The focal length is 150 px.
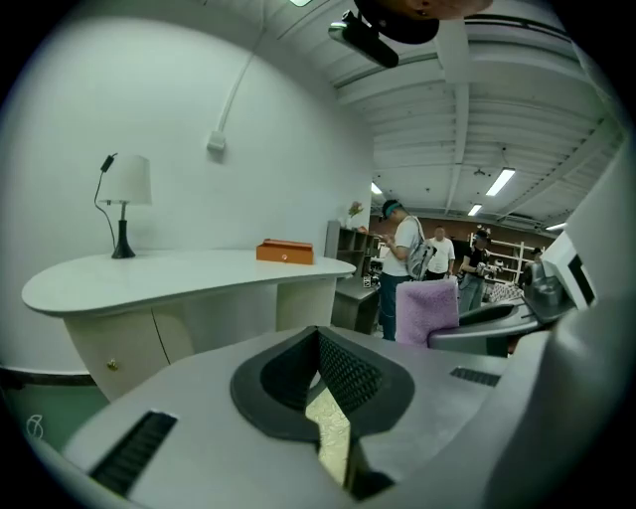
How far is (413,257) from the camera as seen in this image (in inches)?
49.82

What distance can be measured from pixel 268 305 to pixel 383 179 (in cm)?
393.2

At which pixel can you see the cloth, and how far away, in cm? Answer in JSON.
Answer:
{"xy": [426, 308], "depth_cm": 11.5}

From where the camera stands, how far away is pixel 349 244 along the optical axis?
5.201 feet

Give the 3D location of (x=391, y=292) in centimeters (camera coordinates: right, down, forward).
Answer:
(74.2, 37.5, 137.8)

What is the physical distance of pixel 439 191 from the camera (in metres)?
3.208

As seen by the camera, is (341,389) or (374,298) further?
(374,298)

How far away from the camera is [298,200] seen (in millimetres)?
1099

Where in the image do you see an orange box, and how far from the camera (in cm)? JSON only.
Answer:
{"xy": [286, 251], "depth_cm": 60.5}

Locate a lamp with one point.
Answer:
[124,205]

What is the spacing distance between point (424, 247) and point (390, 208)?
52.4 cm

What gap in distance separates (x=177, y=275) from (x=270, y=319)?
0.883 metres

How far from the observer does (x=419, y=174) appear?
2757 mm

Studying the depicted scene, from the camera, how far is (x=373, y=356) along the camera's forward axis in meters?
0.066

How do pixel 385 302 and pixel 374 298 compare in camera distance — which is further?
pixel 374 298

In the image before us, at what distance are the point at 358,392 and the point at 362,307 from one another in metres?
1.918

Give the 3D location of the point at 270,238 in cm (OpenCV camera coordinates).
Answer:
(-30.3, -11.3, 98.1)

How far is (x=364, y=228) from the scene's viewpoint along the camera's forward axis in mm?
1790

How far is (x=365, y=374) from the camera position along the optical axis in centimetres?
6.1

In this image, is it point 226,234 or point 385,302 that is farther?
point 385,302
